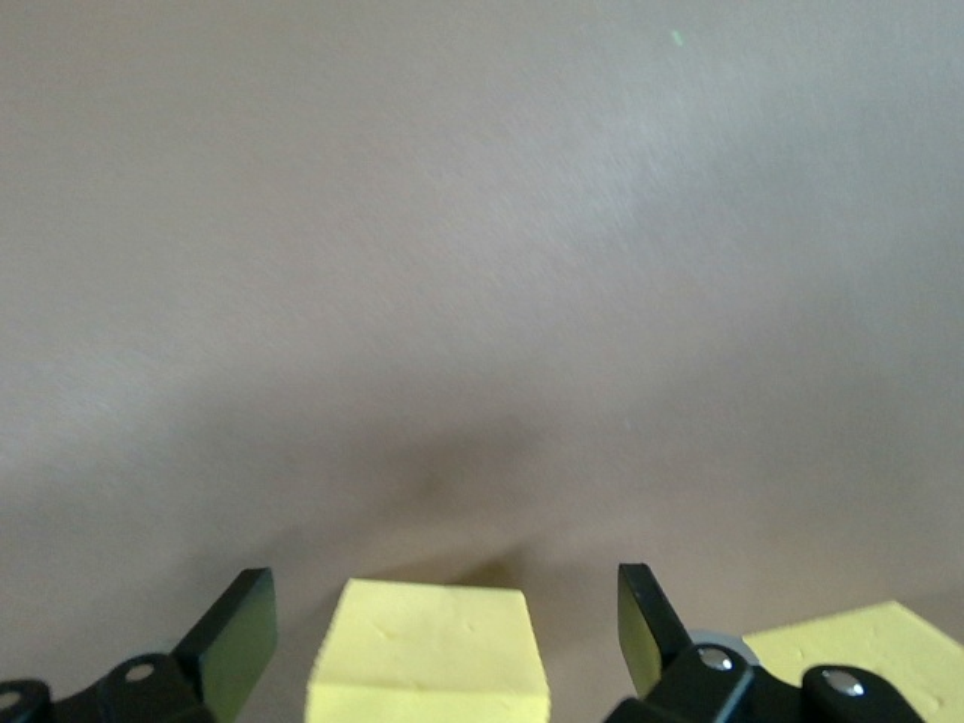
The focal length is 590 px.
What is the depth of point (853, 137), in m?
0.20
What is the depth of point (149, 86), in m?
0.19
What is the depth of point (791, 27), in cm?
19.4
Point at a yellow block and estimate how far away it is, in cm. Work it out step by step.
Position in the image: (413, 654)
Endpoints: (320, 651), (536, 651)
Apparent size = 536 − 320 = 216 px
Actual size ≈ 6.2 cm
Distance from the camera = focal length × actual size / apparent size = 590 × 6.2 / 216 = 16.9 cm
